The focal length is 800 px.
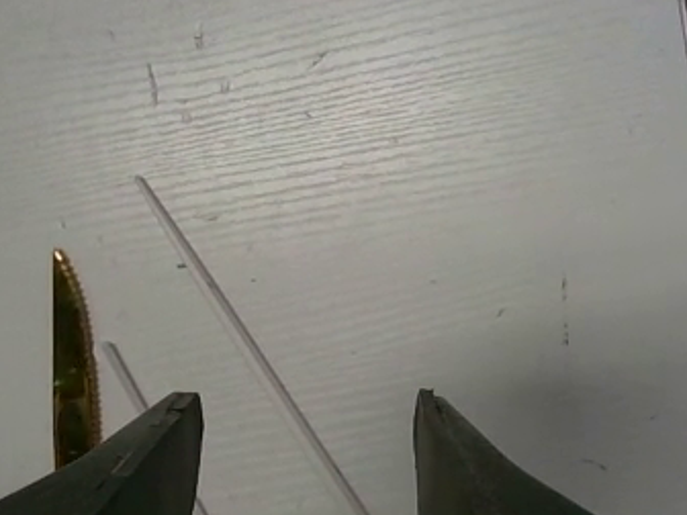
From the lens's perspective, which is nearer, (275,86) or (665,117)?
(665,117)

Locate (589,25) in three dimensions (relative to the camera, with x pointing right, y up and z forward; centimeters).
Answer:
(8.4, 7.9, 28.1)

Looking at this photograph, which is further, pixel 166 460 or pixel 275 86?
pixel 275 86

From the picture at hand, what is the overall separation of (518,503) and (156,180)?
24.2 centimetres

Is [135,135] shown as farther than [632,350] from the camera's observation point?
Yes

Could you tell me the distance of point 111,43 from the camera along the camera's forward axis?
1.009 feet

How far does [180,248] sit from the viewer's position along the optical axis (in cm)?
30.8

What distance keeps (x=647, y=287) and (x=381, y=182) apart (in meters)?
0.10

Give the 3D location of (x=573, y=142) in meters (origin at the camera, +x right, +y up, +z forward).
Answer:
(0.080, 0.040, 0.284)

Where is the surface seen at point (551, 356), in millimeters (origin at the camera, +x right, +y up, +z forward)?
(75, -36, 288)

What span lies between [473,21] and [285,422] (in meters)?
0.16

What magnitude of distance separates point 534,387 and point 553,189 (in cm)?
7.2

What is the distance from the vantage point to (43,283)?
0.32m

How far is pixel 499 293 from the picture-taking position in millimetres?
290

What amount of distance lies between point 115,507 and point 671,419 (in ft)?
0.79

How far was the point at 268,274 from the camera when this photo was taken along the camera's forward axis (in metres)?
0.30

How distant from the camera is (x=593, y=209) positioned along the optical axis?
284 mm

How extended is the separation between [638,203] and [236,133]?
0.15 metres

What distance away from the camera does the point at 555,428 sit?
28.9 cm

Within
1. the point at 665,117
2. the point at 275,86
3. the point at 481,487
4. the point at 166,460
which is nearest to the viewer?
the point at 481,487

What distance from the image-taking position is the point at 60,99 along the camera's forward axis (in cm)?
31.2

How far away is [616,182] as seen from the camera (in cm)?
28.2

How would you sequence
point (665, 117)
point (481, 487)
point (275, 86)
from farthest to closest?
point (275, 86)
point (665, 117)
point (481, 487)
